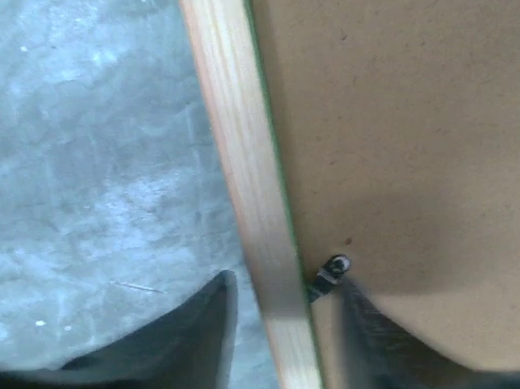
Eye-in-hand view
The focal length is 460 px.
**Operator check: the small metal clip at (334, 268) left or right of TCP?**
Right.

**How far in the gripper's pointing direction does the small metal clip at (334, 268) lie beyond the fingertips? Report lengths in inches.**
0.2 inches.

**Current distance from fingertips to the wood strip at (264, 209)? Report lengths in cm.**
3.3 centimetres.

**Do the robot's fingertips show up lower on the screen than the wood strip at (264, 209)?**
Yes.

